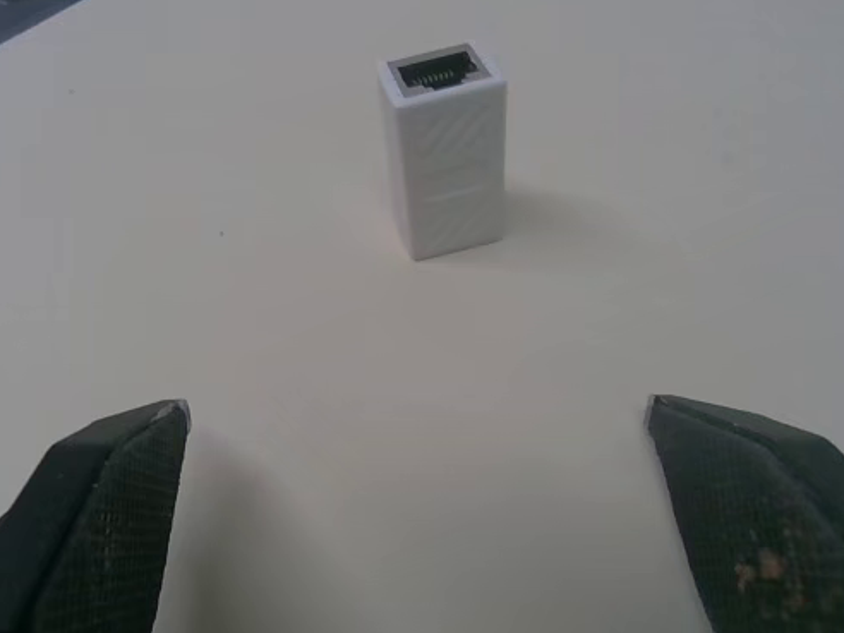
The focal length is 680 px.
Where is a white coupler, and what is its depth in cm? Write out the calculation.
Position in the image: (441, 150)
Opposite edges: (438, 50), (462, 249)
Size in pixels = √((462 − 438)² + (249 − 50)²) = 200 px
Real size ≈ 4.1 cm
Distance = focal length × real size ÷ size in pixels = 680 × 4.1 ÷ 200 = 13.9 cm
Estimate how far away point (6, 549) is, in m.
0.06
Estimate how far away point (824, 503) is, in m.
0.06
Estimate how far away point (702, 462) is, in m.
0.09
